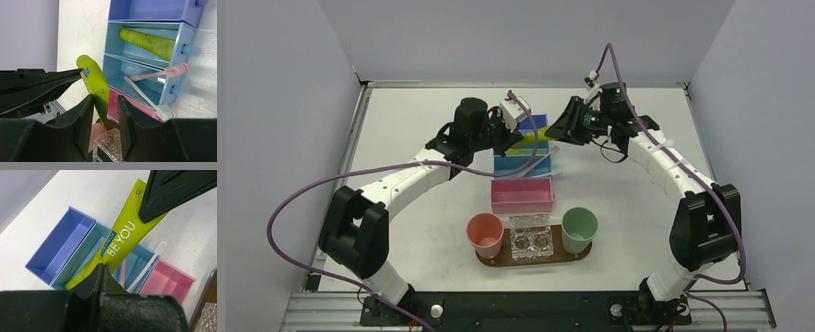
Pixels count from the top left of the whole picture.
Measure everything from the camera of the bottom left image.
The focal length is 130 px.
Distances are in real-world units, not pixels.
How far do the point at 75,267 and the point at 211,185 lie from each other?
27.7 cm

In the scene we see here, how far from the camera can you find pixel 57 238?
1.054 feet

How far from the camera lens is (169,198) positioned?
0.115 meters

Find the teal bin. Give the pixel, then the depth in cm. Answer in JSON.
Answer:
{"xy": [85, 256], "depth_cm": 33.3}

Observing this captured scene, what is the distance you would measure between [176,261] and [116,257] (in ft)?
0.784

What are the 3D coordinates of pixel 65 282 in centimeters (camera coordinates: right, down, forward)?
(-9.8, 7.0, 31.0)

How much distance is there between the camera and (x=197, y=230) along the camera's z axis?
0.337 meters

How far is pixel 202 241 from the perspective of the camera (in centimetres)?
32.8

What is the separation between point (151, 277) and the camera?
31.4 cm

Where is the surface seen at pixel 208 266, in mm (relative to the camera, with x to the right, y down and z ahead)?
(237, 33, 311)

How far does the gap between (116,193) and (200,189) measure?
317 mm

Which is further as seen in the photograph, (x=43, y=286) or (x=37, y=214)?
(x=37, y=214)

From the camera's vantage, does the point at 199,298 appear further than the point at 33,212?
No

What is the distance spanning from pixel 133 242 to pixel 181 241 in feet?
0.827

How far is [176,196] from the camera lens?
112 mm

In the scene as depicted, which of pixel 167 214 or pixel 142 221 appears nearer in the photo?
pixel 142 221

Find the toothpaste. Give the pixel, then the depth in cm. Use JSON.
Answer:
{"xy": [120, 234], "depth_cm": 13.7}

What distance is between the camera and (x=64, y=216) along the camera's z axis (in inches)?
12.02

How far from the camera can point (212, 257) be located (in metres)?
0.316
